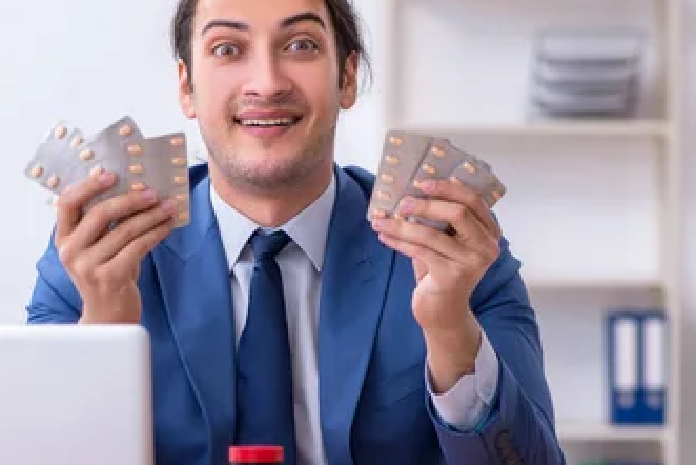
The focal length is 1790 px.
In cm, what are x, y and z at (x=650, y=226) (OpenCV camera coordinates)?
(82, -2, 491)

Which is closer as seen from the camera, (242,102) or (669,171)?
(242,102)

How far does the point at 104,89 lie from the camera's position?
4.90 m

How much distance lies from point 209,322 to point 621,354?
2763mm

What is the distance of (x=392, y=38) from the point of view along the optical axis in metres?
4.77

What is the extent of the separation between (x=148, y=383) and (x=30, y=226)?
3681mm

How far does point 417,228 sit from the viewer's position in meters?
1.83

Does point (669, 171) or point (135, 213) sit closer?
point (135, 213)

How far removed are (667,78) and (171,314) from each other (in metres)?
2.96

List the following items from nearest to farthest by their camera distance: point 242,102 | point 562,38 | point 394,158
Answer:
point 394,158 → point 242,102 → point 562,38

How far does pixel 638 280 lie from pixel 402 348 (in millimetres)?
2747

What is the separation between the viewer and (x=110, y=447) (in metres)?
1.31

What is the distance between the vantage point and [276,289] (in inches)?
82.6

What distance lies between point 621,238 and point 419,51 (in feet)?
2.46

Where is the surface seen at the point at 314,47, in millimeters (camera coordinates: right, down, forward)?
(-41, -226, 2196)

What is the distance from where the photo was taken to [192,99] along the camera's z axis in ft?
7.51

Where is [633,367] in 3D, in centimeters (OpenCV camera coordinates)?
(74, 35, 467)

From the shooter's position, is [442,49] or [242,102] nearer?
[242,102]

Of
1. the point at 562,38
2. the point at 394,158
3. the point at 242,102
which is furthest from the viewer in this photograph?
the point at 562,38

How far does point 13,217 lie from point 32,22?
0.54 metres

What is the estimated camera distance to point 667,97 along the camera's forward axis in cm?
478

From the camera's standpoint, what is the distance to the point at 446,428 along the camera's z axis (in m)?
1.85

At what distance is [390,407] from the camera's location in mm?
2022
